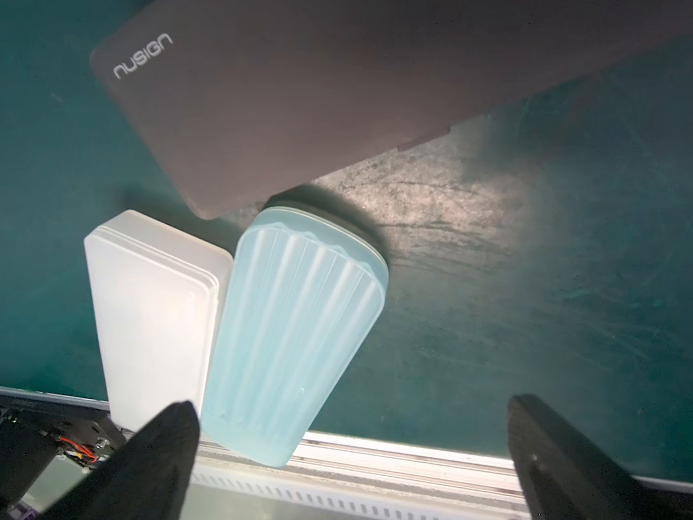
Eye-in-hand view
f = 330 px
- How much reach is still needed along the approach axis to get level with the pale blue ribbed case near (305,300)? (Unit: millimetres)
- 72 millimetres.
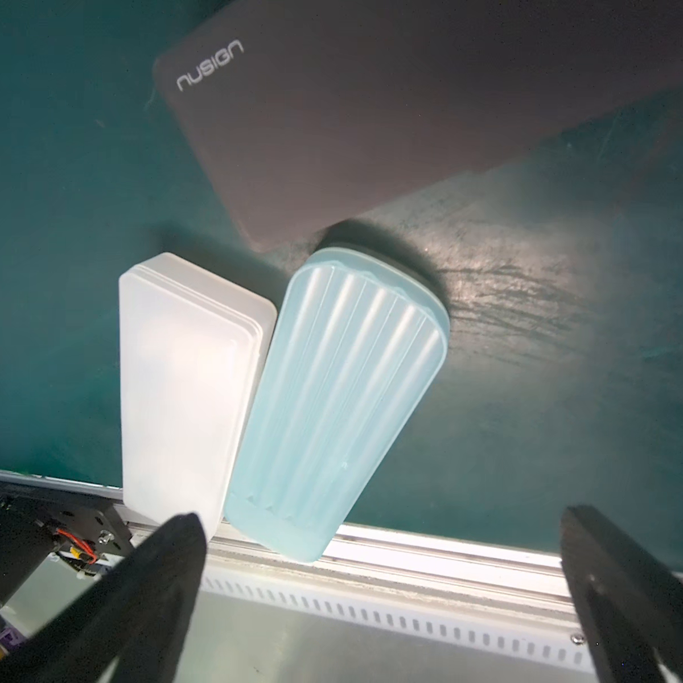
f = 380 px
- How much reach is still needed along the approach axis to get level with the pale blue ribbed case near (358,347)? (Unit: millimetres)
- 86 millimetres.
